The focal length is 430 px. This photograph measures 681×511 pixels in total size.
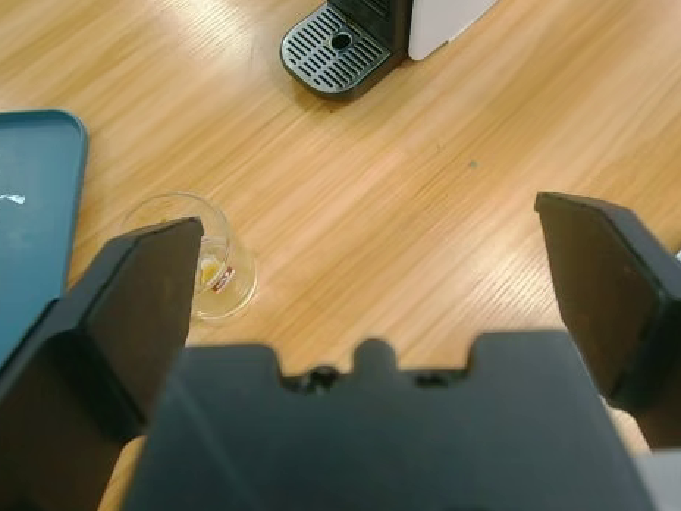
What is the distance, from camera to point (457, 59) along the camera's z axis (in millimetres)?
403

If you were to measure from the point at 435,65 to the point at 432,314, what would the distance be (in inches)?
9.25

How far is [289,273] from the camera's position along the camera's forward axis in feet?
1.152

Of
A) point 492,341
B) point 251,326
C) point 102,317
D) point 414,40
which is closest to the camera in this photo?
point 492,341

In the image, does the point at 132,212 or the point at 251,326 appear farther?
the point at 132,212

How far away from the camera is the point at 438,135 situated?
0.381m

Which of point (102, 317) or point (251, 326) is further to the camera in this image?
point (251, 326)

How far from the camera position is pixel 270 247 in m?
0.359

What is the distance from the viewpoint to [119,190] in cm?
38.2

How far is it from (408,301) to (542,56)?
26.8cm

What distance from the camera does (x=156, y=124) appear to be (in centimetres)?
39.9

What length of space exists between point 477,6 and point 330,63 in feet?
0.498

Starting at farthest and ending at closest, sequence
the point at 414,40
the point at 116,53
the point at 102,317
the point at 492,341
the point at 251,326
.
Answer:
the point at 116,53 → the point at 414,40 → the point at 251,326 → the point at 102,317 → the point at 492,341

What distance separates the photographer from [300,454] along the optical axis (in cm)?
4.7

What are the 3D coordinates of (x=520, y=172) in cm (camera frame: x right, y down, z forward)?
(15.4, -7.1, 36.5)

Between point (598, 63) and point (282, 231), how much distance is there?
33.0cm

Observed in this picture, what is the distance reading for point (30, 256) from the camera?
367 mm

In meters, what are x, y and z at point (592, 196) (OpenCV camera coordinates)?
(0.211, -0.050, 0.355)

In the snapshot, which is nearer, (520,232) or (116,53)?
(520,232)

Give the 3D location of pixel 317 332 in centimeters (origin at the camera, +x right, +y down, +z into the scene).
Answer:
(-1.7, 5.9, 33.6)

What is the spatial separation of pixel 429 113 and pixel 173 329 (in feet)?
1.116

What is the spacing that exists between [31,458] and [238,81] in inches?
15.53

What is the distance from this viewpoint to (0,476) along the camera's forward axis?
0.062m
